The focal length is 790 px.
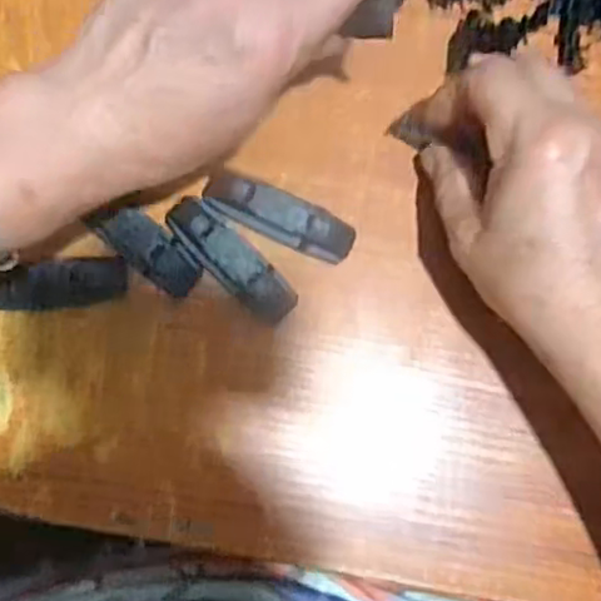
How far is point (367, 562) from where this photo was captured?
0.36 metres

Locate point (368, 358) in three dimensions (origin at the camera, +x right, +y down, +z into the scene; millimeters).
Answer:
(31, 27, 374)

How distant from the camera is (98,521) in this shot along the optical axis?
0.36m

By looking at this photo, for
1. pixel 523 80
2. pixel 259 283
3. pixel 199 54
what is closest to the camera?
pixel 199 54

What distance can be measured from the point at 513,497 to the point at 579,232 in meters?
0.13

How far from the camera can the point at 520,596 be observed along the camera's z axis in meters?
0.36

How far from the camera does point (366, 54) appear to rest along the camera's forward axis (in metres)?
0.38

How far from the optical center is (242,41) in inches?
10.69

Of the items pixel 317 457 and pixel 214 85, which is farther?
pixel 317 457

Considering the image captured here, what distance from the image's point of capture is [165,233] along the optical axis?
1.177ft

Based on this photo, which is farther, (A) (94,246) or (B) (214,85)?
(A) (94,246)

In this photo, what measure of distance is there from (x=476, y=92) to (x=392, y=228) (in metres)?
0.08

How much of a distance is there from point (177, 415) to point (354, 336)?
0.299 feet

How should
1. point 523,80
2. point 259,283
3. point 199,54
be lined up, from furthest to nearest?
point 259,283
point 523,80
point 199,54

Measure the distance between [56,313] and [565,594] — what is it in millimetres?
261

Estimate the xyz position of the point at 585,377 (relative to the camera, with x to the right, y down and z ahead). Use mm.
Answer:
(105, 28, 303)

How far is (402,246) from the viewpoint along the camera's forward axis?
37.7 cm

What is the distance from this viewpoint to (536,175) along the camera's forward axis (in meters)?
0.30

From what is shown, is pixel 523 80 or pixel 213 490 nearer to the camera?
pixel 523 80

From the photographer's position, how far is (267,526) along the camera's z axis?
0.36 meters

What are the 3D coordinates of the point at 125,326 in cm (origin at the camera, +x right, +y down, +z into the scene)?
(-8.3, 1.2, 36.7)

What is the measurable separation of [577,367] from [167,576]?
9.43 inches

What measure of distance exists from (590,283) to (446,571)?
5.78 inches
